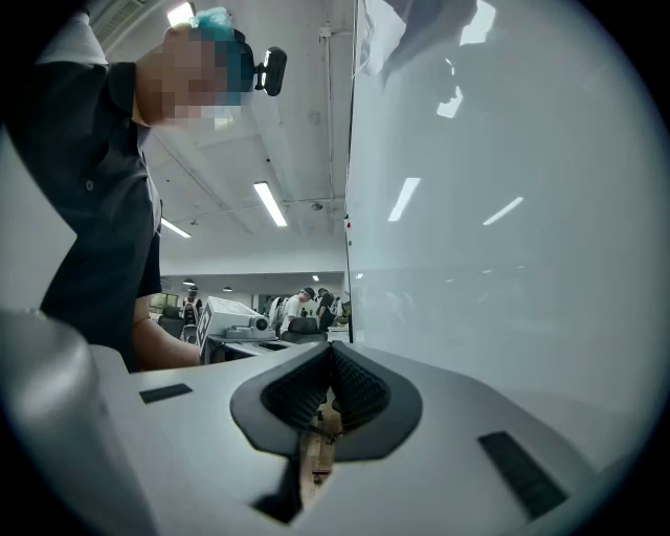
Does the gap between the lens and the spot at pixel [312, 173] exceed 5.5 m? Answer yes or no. No
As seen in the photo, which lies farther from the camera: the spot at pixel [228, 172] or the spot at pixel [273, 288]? The spot at pixel [273, 288] lies farther out.
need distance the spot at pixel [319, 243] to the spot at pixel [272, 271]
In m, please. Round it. About 1.4 m apart.
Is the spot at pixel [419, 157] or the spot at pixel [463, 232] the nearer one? The spot at pixel [463, 232] is nearer the lens.
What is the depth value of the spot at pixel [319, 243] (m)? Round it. Depth: 4.1 m.
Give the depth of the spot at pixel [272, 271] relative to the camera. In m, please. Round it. The spot at pixel [272, 271] sits about 3.9 m away.
